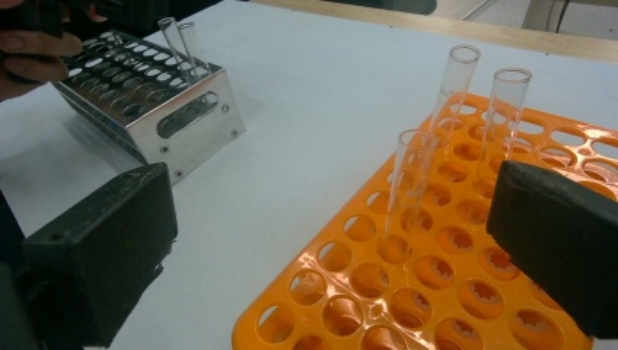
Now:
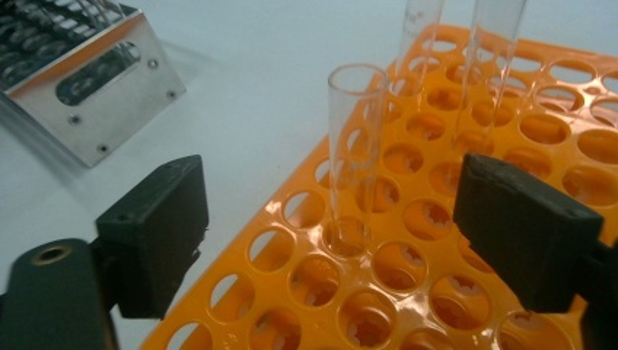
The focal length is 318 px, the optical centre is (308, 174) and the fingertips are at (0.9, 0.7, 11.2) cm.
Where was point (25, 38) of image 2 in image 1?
[136, 86]
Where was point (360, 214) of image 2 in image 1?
[403, 233]
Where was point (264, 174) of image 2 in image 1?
[314, 202]
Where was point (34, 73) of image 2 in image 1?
[146, 113]
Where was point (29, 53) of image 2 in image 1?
[140, 97]
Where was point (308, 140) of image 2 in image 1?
[353, 178]
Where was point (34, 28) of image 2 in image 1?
[140, 78]
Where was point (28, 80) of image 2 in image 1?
[141, 118]
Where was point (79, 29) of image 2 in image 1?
[175, 81]
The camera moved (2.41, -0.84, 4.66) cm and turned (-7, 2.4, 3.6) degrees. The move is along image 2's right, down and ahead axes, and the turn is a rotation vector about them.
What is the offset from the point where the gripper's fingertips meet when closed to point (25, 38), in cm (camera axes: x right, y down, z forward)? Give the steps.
Same point in image 1: (136, 86)
Lens distortion: small
With the camera's turn undone = (136, 86) rotated by (7, -2.4, -3.6) degrees = (104, 52)
Parallax in x = 104 - 25 = 79 px
Pixels from centre = 104 - 308 = -204 px
Depth = (focal length * move right - pixels from centre * move ahead) / parallax = (318 * 2.41 - (-204) * 4.66) / 79 = (766.38 - (-950.64)) / 79 = 1717.02 / 79 = 21.7 cm
Right of the camera ~ -19.5 cm
Down from the camera ~ -9.4 cm
From the fingertips = (right, down, depth) - fingertips = (-19.5, -9.4, 21.7) - (0.9, 0.7, 11.2) = (-20.4, -10.1, 10.5) cm
Between the fingers? no
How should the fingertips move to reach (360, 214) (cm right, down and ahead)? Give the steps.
Same point in image 1: (403, 233)
Lens distortion: small
With the camera's turn undone = (403, 233) rotated by (7, -2.4, -3.6) degrees = (390, 188)
Parallax in x = 390 - 360 = 30 px
Pixels from centre = 390 - 308 = 82 px
Depth = (focal length * move right - pixels from centre * move ahead) / parallax = (318 * 2.41 - 82 * 4.66) / 30 = (766.38 - 382.12) / 30 = 384.26 / 30 = 12.8 cm
Right of the camera = (x - centre x) * depth / focal length = (360 - 308) * 12.8 / 318 = 2.1 cm
Down from the camera = (y - centre y) * depth / focal length = (214 - 174) * 12.8 / 318 = 1.6 cm
From the fingertips = (right, down, depth) - fingertips = (2.1, 1.6, 12.8) - (0.9, 0.7, 11.2) = (1.2, 0.9, 1.6) cm
Between the fingers? maybe
